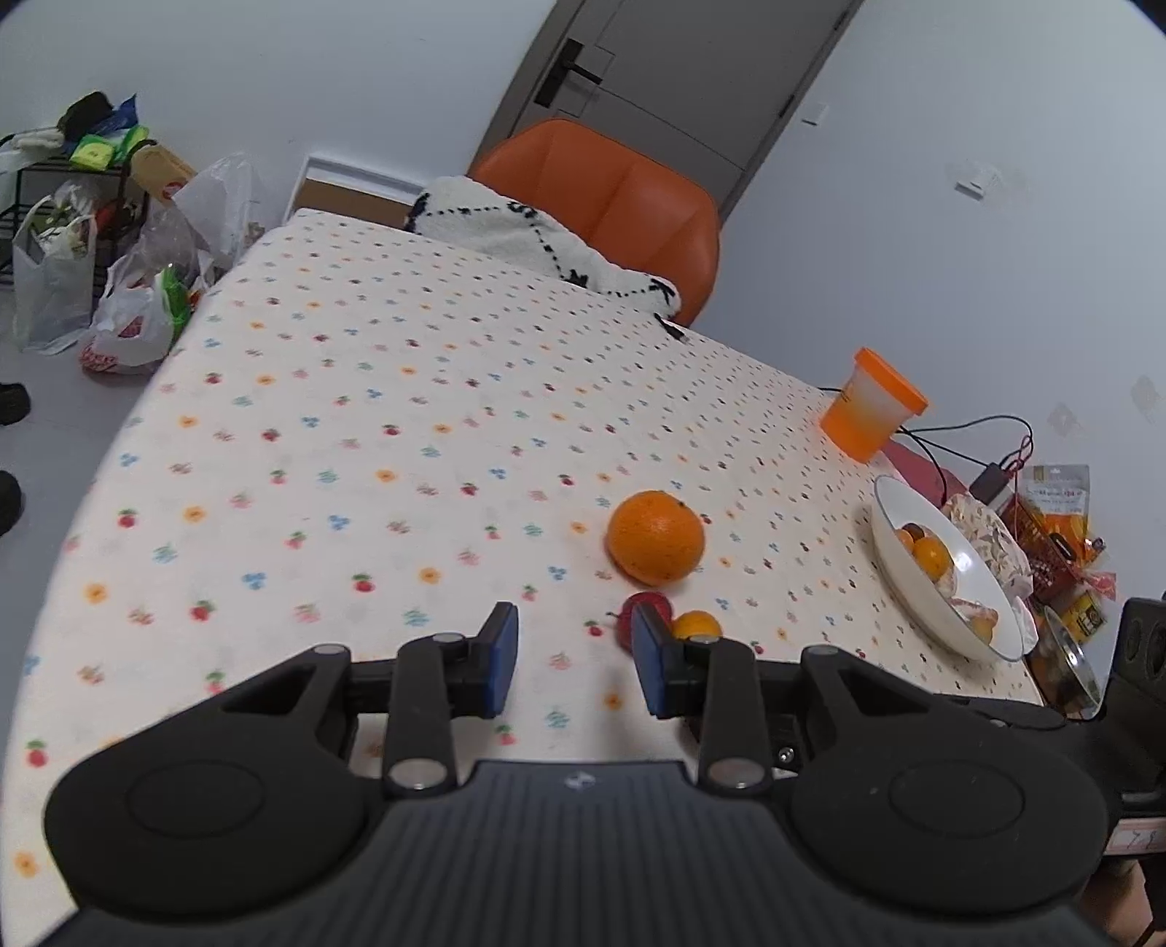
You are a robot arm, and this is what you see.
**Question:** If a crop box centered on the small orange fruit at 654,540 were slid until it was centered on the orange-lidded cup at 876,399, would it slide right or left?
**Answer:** right

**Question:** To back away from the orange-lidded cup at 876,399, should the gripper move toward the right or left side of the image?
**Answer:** left

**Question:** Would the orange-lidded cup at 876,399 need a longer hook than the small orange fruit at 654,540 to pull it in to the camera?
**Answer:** yes

